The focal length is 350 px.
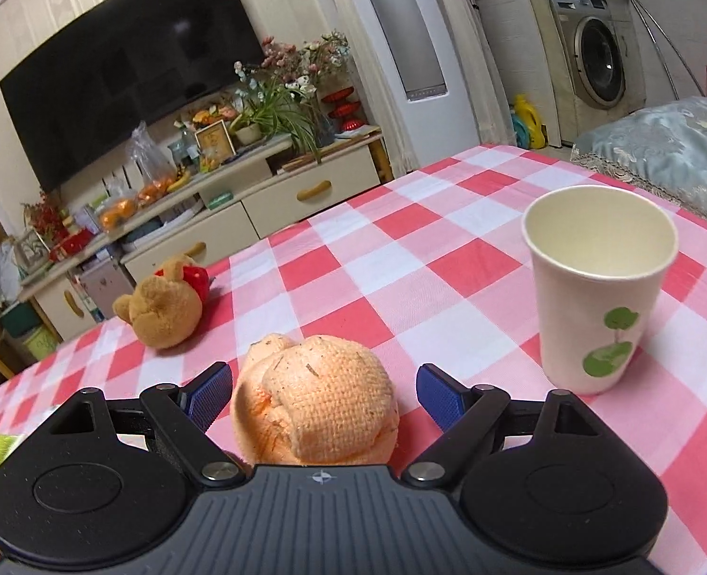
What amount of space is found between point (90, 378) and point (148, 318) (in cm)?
13.8

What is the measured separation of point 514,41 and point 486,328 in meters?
1.60

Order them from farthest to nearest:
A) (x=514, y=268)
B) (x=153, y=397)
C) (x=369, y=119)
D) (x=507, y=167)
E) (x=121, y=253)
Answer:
(x=369, y=119)
(x=121, y=253)
(x=507, y=167)
(x=514, y=268)
(x=153, y=397)

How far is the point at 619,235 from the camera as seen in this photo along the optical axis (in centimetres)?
13.8

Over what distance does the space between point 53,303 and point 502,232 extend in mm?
1578

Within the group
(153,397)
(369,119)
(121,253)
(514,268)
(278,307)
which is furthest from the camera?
(369,119)

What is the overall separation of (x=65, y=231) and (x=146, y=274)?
18.99 inches

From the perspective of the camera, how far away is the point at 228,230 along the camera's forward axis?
122.6cm

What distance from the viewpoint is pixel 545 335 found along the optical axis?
0.466 feet

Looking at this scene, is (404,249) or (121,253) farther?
(121,253)

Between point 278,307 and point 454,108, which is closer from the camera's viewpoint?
point 278,307

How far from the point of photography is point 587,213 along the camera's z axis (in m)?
0.15

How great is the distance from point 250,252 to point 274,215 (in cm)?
91.0

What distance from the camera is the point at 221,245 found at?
4.056 feet

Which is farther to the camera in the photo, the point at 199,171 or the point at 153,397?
the point at 199,171

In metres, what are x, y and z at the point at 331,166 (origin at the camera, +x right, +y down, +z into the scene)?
(-0.079, -0.451, 1.270)

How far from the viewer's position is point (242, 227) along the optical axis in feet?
4.06

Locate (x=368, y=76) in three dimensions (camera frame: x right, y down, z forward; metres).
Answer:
(0.066, -0.775, 1.140)

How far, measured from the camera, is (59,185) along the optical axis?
1.07 metres

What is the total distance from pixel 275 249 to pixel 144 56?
50.99 inches

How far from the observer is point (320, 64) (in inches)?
46.63

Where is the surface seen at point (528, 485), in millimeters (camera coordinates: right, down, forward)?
(31, 35, 50)

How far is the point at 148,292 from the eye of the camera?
0.25 metres
